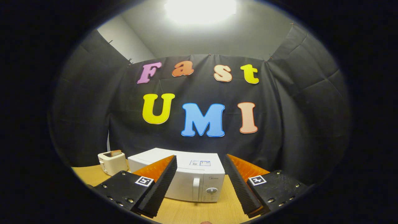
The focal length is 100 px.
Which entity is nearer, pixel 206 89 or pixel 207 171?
pixel 207 171

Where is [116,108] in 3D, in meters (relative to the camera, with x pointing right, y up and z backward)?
(-0.867, 0.081, -0.760)

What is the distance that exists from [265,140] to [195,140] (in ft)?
1.849

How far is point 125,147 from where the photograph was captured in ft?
2.327

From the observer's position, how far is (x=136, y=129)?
0.758 meters

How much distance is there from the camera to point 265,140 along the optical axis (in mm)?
688

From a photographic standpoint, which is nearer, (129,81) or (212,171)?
(212,171)

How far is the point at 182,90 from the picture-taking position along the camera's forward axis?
857 mm

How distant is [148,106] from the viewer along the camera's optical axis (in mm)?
813

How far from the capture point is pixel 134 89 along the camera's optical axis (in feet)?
2.793

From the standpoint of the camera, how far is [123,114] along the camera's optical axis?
0.771 metres

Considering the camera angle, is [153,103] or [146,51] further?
[146,51]

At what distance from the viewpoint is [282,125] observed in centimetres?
62.3

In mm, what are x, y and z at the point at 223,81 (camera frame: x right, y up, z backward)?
(190, 357, -855)

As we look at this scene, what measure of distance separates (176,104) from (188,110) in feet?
0.417

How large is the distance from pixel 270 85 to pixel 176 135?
98.1cm

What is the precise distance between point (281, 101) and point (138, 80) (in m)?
1.406
